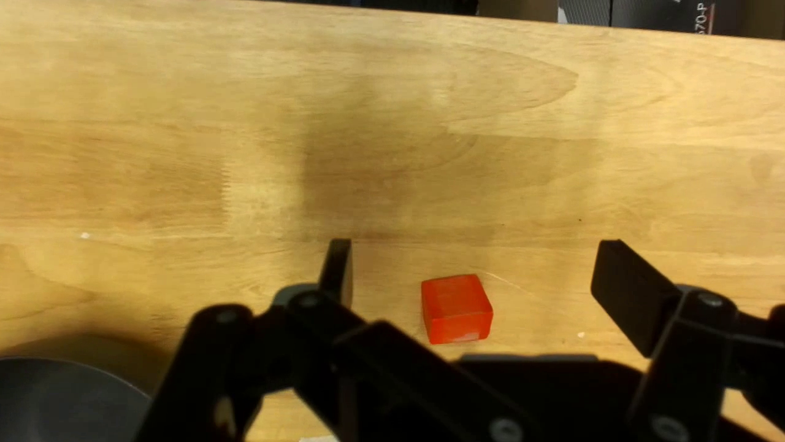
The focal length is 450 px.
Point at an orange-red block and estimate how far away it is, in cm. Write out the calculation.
Location: (456, 308)
Edge pixels: (422, 312), (491, 305)
Apparent size = sqrt((491 - 422)**2 + (312 - 305)**2) = 69 px
Actual size ~ 4.3 cm
Depth = focal length * actual size / apparent size = 450 * 4.3 / 69 = 28.0 cm
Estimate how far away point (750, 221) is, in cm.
32.9
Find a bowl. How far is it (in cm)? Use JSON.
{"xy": [67, 398], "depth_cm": 30.2}
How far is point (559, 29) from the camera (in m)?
0.287
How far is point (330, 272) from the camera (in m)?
0.129
